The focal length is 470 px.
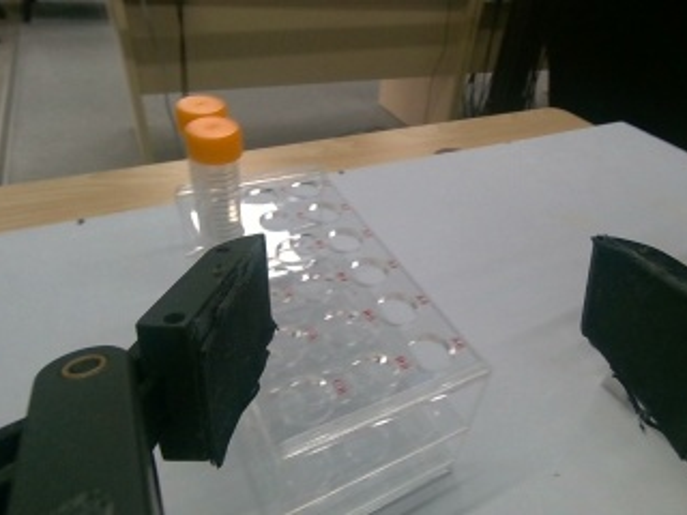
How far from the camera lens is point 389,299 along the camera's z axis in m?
0.190

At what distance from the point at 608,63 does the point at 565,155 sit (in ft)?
3.091

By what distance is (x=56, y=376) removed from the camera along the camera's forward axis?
0.208 ft

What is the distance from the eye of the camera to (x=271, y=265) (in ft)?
0.669

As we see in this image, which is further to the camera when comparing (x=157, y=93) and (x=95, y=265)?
(x=157, y=93)

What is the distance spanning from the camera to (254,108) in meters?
2.222

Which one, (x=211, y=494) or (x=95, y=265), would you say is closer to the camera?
(x=211, y=494)

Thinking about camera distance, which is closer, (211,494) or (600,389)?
(211,494)

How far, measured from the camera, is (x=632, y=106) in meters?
1.141

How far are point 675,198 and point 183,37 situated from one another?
4.281ft

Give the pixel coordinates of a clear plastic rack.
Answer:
(355,322)

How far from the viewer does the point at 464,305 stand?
11.36 inches

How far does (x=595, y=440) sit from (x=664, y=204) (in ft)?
0.952

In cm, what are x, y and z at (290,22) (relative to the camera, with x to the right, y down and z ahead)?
(-15.7, -71.5, 142.8)

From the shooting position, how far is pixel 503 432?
0.725 ft

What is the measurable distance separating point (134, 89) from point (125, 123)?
27.42 inches

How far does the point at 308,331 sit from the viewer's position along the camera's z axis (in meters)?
0.175

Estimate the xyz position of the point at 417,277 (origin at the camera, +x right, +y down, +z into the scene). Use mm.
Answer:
(49, 14, 306)
